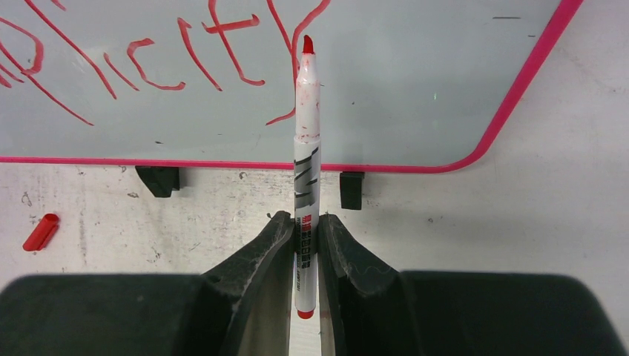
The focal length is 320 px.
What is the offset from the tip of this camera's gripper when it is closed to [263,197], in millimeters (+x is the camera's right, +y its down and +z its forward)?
(-33, -3, 87)

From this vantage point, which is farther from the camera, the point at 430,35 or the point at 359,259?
the point at 430,35

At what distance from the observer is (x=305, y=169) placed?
4.62 inches

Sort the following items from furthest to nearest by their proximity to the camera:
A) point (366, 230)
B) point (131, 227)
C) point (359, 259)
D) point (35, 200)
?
point (35, 200) → point (131, 227) → point (366, 230) → point (359, 259)

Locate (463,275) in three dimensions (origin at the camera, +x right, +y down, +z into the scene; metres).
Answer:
(0.015, 0.010, 0.032)

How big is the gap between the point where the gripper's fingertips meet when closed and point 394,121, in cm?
6.0

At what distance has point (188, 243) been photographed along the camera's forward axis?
258 millimetres

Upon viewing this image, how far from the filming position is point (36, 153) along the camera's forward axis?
0.793ft

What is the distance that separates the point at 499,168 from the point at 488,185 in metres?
0.01

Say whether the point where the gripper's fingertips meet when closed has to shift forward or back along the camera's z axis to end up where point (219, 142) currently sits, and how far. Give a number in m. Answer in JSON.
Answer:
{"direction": "forward", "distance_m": 0.039}

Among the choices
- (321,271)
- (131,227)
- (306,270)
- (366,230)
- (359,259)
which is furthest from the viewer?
(131,227)

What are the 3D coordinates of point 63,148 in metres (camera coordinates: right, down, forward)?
(-0.179, -0.021, 0.228)

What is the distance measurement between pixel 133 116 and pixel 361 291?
18.6cm

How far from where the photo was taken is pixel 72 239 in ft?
0.95

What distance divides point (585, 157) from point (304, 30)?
0.583 ft

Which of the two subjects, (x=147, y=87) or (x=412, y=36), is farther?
(x=147, y=87)

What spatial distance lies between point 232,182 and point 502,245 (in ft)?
0.61

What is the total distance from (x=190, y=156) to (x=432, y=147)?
0.15m

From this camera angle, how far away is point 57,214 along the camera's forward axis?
0.951ft

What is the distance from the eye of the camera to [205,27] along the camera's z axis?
0.412 ft

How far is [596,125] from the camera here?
18.0cm

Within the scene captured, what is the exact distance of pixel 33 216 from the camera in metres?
0.30

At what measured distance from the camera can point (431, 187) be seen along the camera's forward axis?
206 mm

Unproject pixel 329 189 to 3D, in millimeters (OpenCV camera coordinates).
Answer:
(12, 8, 223)

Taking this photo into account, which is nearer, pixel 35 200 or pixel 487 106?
pixel 487 106

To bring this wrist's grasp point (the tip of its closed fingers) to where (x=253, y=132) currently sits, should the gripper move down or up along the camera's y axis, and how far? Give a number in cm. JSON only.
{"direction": "up", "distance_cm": 4.3}

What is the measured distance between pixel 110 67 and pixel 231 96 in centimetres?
6.1
